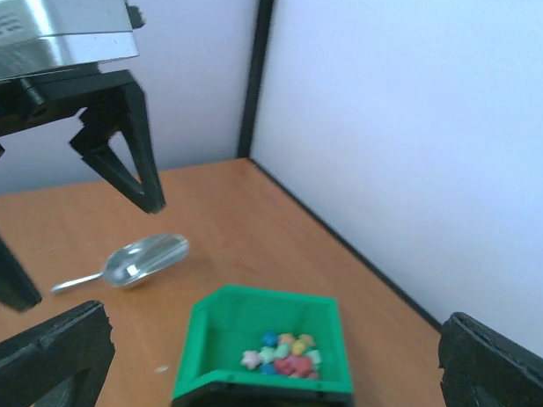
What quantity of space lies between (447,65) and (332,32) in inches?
9.02

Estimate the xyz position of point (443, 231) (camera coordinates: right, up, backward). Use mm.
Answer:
(265, -43, -524)

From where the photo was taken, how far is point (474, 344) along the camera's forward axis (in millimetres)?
76

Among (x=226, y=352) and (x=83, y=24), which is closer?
(x=83, y=24)

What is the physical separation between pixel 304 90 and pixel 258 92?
159 mm

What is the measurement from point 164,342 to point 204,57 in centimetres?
56.2

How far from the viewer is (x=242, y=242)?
24.08 inches

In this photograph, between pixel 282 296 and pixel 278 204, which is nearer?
pixel 282 296

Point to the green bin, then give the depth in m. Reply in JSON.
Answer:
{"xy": [286, 352], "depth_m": 0.431}

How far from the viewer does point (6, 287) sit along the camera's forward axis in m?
0.144

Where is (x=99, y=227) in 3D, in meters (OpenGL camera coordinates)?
(-0.287, -0.039, -0.572)

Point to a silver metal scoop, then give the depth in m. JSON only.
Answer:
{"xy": [141, 260], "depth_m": 0.482}

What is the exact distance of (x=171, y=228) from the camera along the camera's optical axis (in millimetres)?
603

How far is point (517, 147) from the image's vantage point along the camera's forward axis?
1.380 feet

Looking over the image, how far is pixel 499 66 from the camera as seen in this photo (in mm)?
418

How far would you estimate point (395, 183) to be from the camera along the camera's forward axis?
0.575 m

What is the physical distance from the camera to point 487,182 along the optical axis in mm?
458

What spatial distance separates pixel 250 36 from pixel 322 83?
0.220 meters

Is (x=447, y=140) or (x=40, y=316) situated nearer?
(x=40, y=316)
